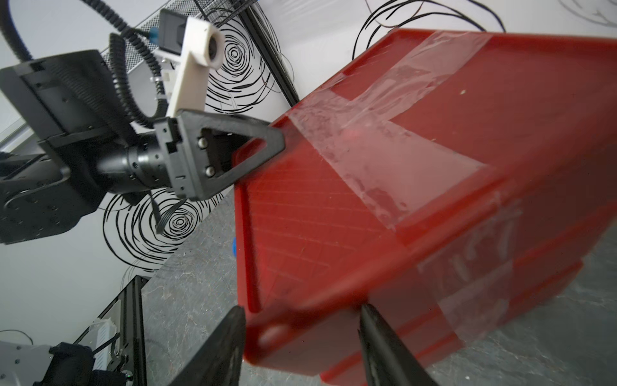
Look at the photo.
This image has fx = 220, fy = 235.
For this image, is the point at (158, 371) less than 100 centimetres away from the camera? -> Yes
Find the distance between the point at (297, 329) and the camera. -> 9.0 centimetres
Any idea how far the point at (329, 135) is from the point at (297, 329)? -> 11.8 centimetres
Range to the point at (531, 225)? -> 9.0 centimetres
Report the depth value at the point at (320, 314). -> 8.8 centimetres
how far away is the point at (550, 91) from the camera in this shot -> 9.3 centimetres
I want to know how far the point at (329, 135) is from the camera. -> 16.0 centimetres
